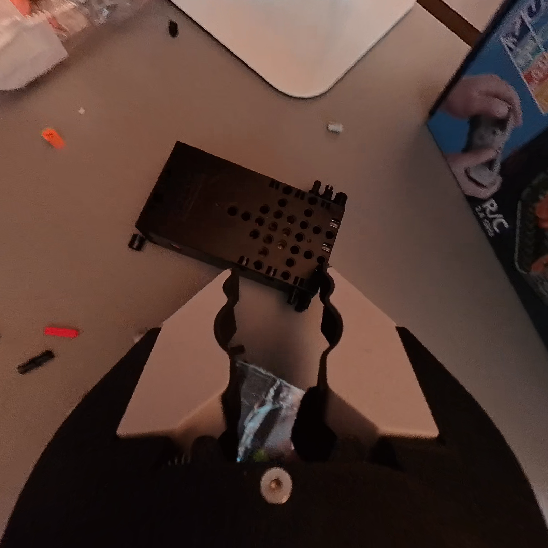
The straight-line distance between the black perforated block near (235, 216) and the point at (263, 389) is 10 centimeters.
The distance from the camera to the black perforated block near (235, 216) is 16 centimeters.
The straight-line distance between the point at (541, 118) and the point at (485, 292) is 10 centimeters.
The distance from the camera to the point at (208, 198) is 16 centimeters.
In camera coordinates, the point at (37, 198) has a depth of 17 centimeters.
